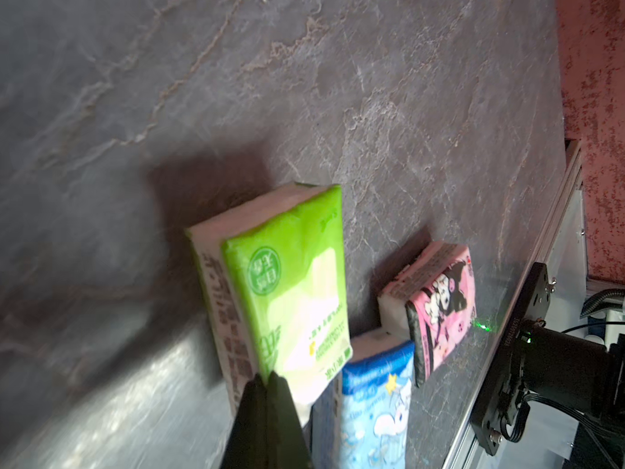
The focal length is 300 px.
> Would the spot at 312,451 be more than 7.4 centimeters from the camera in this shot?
Yes
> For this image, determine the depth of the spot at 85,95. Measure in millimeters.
Looks like 78 millimeters.
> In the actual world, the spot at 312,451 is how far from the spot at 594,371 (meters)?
Looks like 0.282 meters.
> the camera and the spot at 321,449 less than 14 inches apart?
Yes
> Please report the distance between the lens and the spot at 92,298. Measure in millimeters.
The spot at 92,298 sits about 83 millimeters away.
